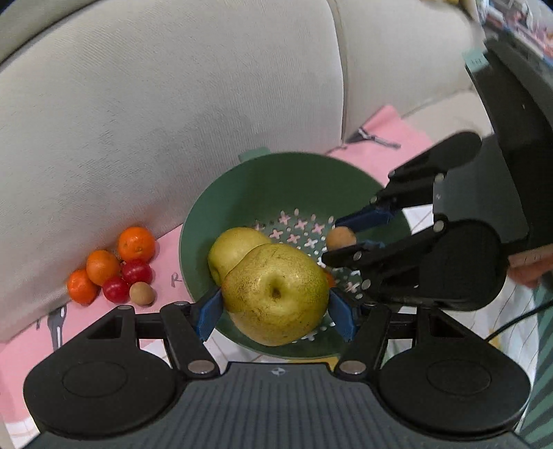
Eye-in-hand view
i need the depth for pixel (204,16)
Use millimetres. approximately 186 millimetres
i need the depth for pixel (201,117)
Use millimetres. approximately 244 millimetres
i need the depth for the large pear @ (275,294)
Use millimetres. approximately 121 millimetres
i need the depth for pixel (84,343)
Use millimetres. approximately 58 millimetres
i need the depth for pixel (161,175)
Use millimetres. approximately 251 millimetres
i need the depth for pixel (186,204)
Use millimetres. approximately 290 millimetres
